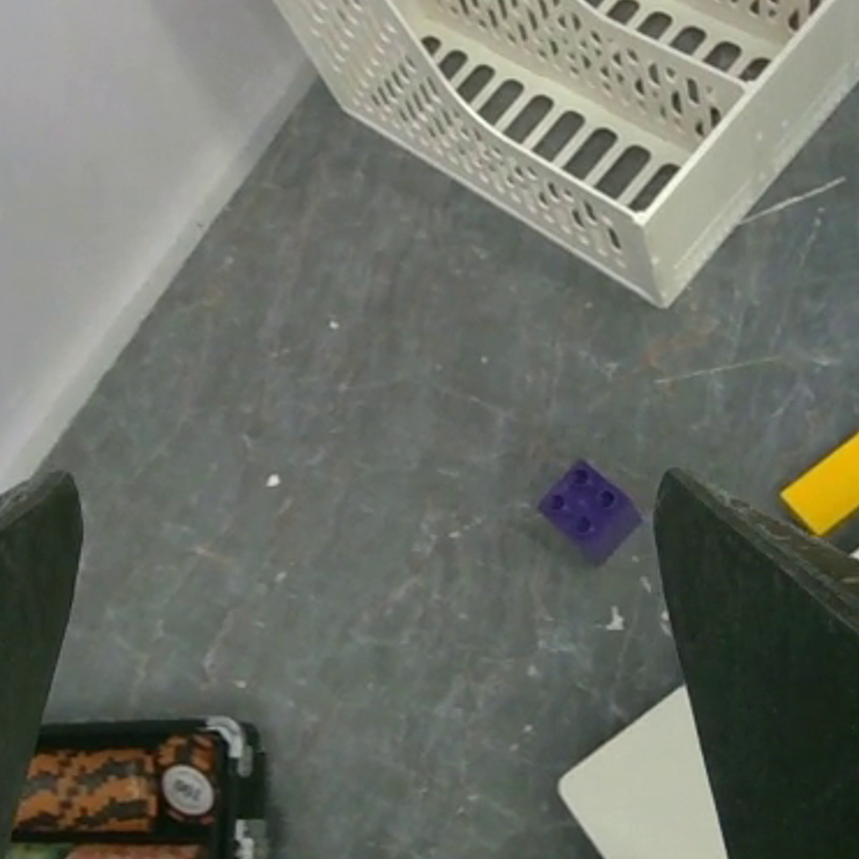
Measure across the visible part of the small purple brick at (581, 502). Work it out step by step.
Actual size ≈ 4.2 cm
Edge pixels: (559, 480), (621, 543)
Size in pixels = √((621 − 559)² + (543 − 480)²) = 88 px
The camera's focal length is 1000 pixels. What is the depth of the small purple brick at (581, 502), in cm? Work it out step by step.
Distance from the camera = focal length × actual size ÷ size in pixels = 1000 × 4.2 ÷ 88 = 47.7 cm
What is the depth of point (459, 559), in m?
0.511
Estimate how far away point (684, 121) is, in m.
0.528
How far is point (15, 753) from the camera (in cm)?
12.1
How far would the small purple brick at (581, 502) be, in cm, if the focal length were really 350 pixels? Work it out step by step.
Distance from the camera = focal length × actual size ÷ size in pixels = 350 × 4.2 ÷ 88 = 16.7 cm
